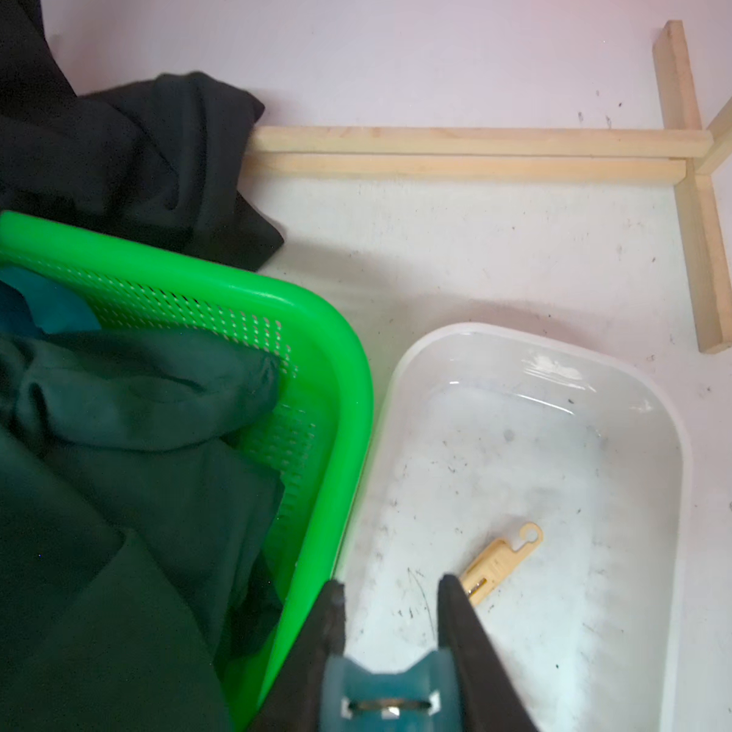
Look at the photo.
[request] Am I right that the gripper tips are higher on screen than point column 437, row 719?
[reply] Yes
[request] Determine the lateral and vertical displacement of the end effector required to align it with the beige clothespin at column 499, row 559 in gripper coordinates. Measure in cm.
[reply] 6.5cm right; 12.9cm down
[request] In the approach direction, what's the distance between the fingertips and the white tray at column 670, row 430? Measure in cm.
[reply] About 12.8cm
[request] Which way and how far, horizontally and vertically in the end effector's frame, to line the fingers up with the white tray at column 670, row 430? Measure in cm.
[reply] 15.3cm right; 4.5cm down
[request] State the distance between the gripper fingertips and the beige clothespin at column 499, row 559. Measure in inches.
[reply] About 7.3in
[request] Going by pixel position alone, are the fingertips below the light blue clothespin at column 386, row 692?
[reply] No
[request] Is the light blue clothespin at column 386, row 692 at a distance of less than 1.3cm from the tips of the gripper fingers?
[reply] No
